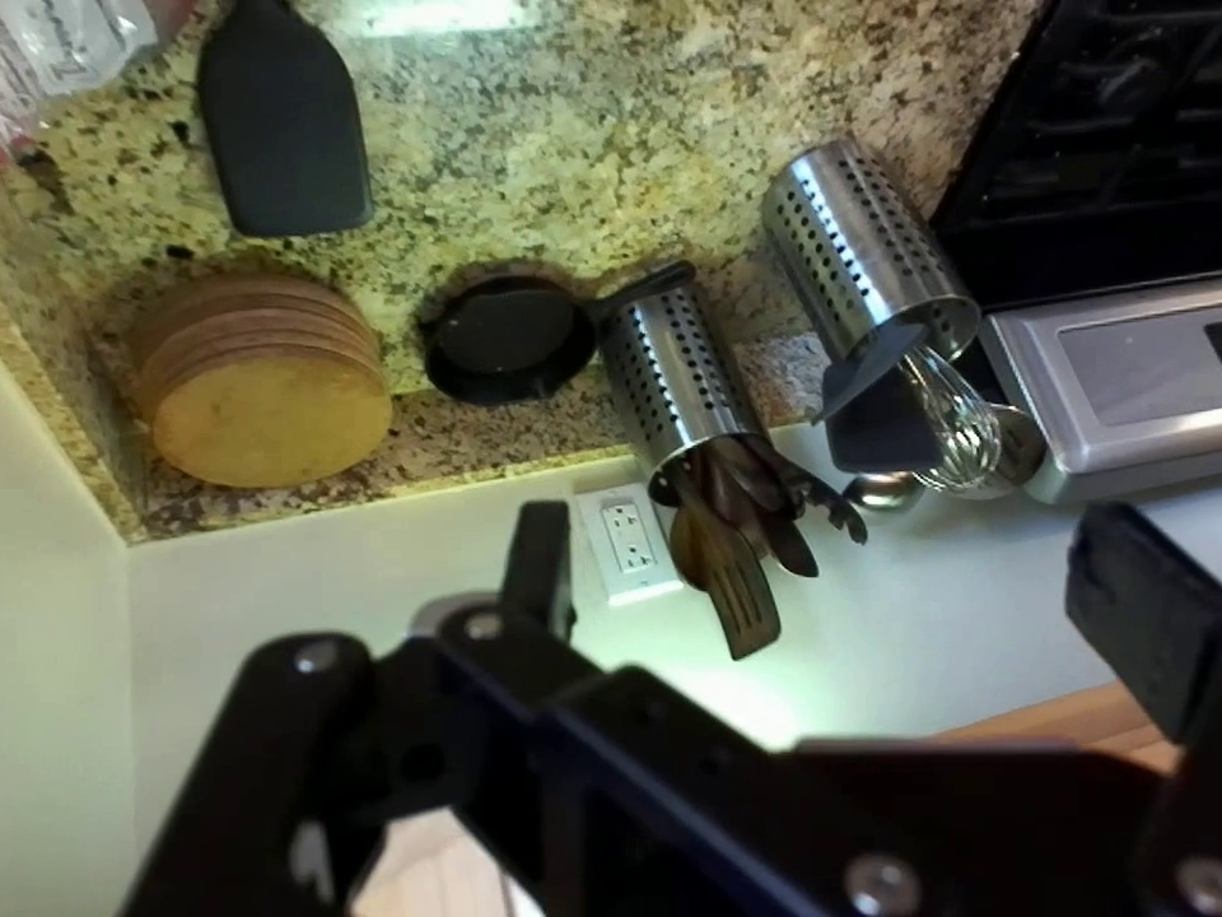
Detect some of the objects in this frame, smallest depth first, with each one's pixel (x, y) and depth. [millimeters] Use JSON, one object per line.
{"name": "black spatula", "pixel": [279, 102], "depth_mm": 591}
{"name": "round wooden coaster", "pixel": [196, 301], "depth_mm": 685}
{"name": "black spatula", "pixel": [884, 429], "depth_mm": 688}
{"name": "round wooden coaster", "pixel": [269, 417], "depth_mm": 727}
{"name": "metal utensil holder", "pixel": [858, 257], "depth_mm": 752}
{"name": "metal whisk", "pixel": [966, 431], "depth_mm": 762}
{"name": "metal utensil holder", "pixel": [675, 391], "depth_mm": 812}
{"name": "wooden slotted spatula", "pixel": [709, 554], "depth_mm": 819}
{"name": "small black pan", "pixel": [516, 339], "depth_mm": 846}
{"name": "white electrical outlet", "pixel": [624, 533], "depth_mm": 867}

